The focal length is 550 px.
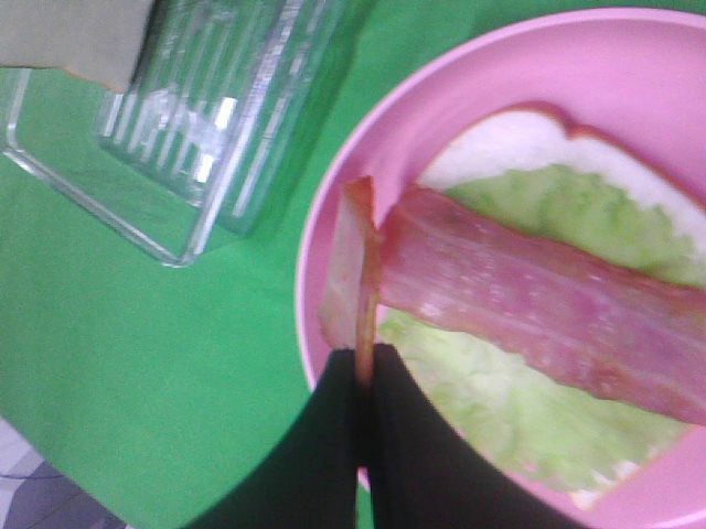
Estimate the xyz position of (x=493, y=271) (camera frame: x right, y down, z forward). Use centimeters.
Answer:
(5.0, 1.0, 19.7)

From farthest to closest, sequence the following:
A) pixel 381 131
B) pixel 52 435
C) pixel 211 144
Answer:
pixel 52 435 > pixel 211 144 > pixel 381 131

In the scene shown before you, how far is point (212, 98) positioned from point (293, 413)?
0.540 feet

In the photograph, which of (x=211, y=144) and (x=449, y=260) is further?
(x=211, y=144)

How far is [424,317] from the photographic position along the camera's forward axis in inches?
8.31

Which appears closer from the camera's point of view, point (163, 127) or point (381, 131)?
point (381, 131)

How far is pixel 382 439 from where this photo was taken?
0.086 meters

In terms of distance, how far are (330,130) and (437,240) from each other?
8.3cm

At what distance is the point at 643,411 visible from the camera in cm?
18.5

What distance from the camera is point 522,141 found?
19.5cm

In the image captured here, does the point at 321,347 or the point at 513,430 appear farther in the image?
the point at 321,347

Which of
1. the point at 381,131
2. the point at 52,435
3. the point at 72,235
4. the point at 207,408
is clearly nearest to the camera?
the point at 381,131

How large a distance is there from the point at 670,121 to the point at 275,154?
16.5 centimetres

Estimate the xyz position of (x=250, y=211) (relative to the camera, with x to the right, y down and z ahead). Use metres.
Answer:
(-0.052, -0.017, 0.277)

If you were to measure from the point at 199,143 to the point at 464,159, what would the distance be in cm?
14.6

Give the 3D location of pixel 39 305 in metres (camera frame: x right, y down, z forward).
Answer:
(-0.200, 0.039, 0.354)

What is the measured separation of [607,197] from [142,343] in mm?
257

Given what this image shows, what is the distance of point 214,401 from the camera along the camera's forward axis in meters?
0.302

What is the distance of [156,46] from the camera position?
291 mm

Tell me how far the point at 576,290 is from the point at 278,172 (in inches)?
5.79

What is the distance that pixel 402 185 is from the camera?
0.730ft

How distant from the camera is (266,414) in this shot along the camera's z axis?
28.8 cm

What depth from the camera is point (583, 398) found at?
192 millimetres
